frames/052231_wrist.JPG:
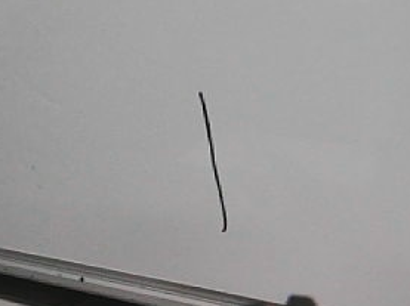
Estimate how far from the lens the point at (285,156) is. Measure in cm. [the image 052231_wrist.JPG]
35.8 cm.
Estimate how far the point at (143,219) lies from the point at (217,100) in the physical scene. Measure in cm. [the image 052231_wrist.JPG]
10.1 cm.
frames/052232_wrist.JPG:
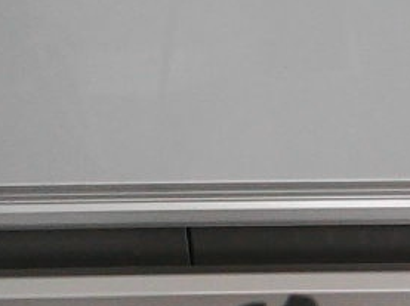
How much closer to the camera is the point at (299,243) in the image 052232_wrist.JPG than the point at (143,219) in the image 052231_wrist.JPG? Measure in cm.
11.6 cm.
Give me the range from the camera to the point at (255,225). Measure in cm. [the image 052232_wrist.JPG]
30.0 cm.
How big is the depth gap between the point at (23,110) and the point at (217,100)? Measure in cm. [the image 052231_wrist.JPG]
8.2 cm.
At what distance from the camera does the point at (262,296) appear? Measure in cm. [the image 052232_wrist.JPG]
31.5 cm.
